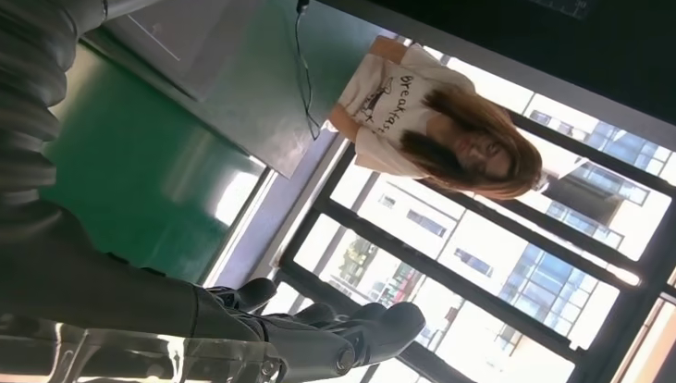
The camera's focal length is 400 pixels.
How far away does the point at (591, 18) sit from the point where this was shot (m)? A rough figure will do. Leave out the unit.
0.28
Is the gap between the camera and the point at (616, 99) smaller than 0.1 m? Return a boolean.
false
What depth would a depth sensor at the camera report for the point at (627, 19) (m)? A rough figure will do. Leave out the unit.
0.28
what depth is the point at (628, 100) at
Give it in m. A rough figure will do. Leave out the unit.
0.27
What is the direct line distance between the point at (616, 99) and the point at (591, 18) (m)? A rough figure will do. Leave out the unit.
0.06
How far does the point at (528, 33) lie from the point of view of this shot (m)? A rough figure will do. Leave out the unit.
0.29
